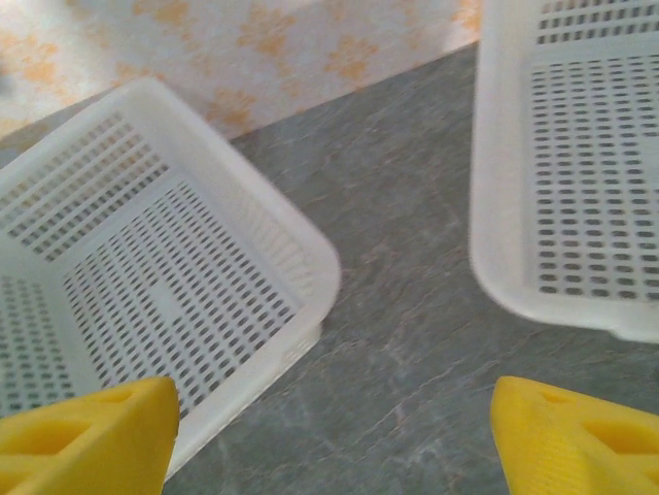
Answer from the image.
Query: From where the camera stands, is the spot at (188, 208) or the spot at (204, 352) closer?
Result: spot at (204, 352)
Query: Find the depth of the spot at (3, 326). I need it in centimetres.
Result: 34.6
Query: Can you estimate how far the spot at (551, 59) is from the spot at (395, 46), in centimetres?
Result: 15.4
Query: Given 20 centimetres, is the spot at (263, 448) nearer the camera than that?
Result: No
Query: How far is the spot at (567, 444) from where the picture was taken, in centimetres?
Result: 6.4
